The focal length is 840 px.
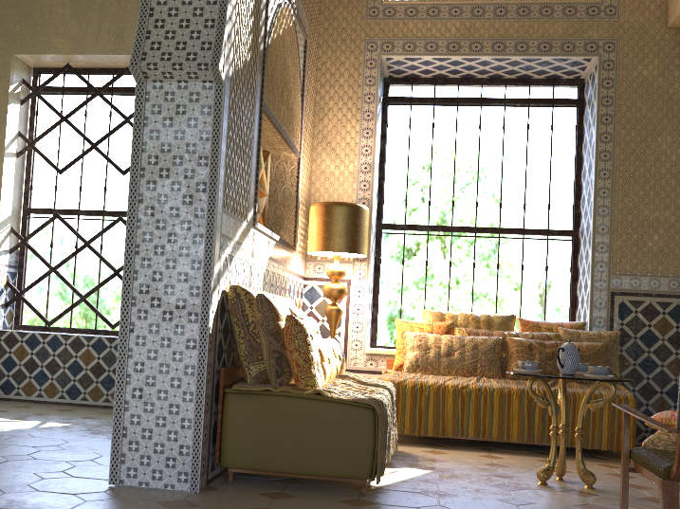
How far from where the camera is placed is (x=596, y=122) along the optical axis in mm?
11064

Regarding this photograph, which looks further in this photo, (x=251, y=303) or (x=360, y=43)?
(x=360, y=43)

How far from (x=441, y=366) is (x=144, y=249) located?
4.91 meters

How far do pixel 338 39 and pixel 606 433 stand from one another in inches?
240

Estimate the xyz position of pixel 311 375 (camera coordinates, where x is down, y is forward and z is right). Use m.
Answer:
(0.96, 6.64, -0.23)

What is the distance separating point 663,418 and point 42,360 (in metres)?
7.97

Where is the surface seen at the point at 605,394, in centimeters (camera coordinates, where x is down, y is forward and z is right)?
(156, 949, 295)

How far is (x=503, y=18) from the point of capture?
11.3m

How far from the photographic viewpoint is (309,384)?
21.7ft

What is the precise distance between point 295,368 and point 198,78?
2374mm

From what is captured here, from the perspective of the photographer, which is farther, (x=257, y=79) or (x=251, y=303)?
(x=257, y=79)

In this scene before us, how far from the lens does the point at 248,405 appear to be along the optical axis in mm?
6519

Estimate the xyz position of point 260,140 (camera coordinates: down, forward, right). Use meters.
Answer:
(-1.06, 7.86, -0.75)

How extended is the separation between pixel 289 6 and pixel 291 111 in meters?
1.16

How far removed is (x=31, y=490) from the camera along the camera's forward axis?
585 centimetres

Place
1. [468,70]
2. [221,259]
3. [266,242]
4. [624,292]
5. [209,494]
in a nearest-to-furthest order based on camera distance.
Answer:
[209,494] → [221,259] → [266,242] → [624,292] → [468,70]

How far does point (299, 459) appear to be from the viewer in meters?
6.43

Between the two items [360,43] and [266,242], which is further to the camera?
[360,43]

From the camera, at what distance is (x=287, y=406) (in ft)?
21.3

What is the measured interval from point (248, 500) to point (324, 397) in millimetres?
986

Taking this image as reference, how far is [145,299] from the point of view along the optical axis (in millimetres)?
6297

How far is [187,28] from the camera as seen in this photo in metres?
6.39

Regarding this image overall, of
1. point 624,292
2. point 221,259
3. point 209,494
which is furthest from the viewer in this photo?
point 624,292
